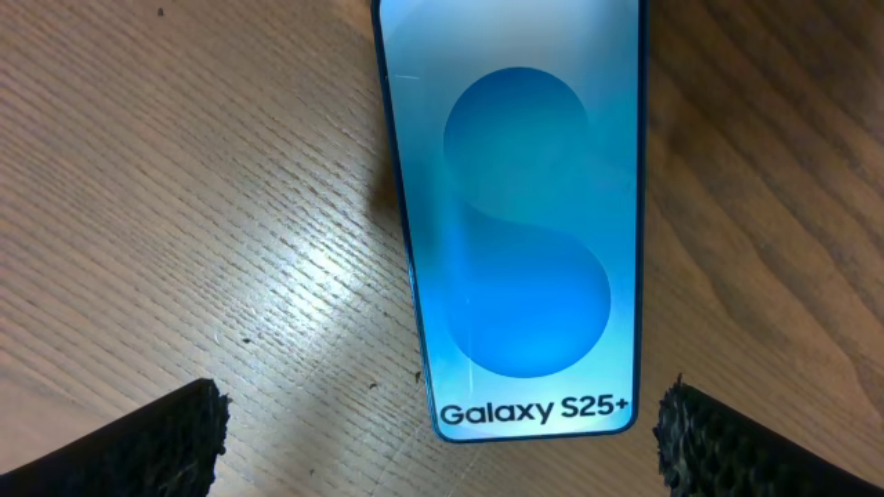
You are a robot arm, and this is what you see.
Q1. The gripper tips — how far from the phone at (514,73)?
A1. 0.093 meters, roughly.

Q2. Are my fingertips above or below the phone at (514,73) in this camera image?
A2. In the camera image, the fingertips are below the phone at (514,73).

